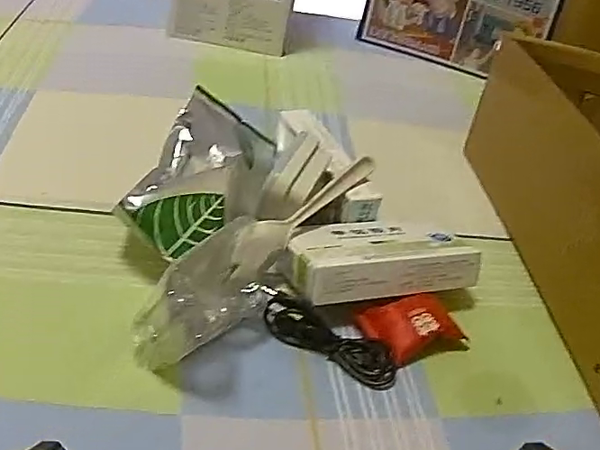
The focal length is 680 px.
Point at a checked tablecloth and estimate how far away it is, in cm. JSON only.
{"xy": [37, 344], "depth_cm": 35.8}
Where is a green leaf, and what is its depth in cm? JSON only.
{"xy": [186, 199], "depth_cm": 41.2}
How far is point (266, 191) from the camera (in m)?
0.429
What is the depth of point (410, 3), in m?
0.732
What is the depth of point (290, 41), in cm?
73.2
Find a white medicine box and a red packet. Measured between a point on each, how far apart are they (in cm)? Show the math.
White medicine box: pixel (388, 264), depth ≈ 40.5 cm
Red packet: pixel (415, 326), depth ≈ 39.7 cm
Gap across the image ≈ 4.0 cm
Depth gap = 40.5 - 39.7 = 0.8 cm
Distance = sqrt(gap across the image^2 + depth gap^2) = sqrt(4.0^2 + 0.8^2) = 4.1 cm
